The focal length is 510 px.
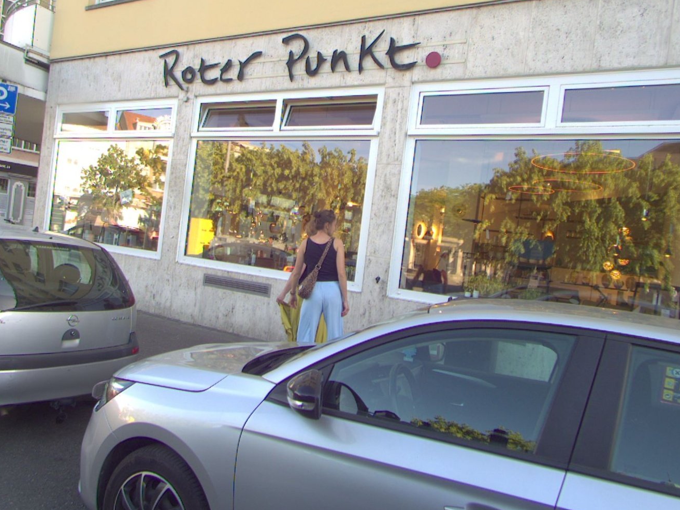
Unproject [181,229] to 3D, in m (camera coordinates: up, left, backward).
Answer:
(0.39, 2.57, -8.05)

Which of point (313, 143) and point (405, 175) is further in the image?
point (313, 143)

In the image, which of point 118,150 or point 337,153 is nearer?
point 118,150

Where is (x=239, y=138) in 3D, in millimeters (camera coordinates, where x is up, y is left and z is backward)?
(1697, 1536, -7641)

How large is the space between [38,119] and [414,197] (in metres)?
9.66

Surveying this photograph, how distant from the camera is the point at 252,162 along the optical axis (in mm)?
16884

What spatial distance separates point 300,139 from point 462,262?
5.68 m

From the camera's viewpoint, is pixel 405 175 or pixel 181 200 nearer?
pixel 405 175

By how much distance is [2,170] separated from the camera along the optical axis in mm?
23712

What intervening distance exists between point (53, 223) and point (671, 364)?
10504mm

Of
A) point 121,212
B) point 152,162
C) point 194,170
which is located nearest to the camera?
point 194,170

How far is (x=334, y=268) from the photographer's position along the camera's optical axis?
4.79 metres

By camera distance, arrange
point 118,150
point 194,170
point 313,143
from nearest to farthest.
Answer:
point 313,143
point 194,170
point 118,150

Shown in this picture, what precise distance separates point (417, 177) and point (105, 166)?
7.37 m

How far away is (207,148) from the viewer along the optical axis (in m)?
8.33

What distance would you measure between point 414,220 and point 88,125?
7566mm

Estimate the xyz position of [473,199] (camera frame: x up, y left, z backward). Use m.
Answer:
(1.17, -2.89, -11.48)

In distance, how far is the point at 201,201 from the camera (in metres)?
8.37

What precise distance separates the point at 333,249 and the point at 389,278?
1.88 meters

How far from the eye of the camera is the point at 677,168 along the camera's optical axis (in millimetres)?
9787

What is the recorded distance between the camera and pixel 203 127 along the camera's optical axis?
318 inches

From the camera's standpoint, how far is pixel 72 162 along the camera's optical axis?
10.00 m

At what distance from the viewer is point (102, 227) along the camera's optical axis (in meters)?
9.29
